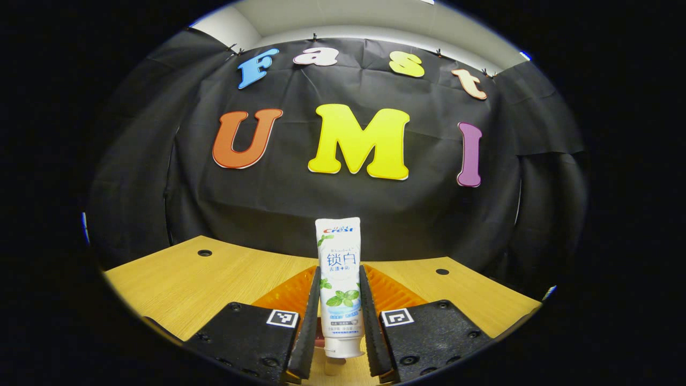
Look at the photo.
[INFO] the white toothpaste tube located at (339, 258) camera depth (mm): 125
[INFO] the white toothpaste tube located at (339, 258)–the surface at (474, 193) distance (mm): 693
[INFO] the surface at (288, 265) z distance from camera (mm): 451
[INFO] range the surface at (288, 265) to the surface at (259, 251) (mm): 135
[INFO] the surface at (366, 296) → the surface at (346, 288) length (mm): 24
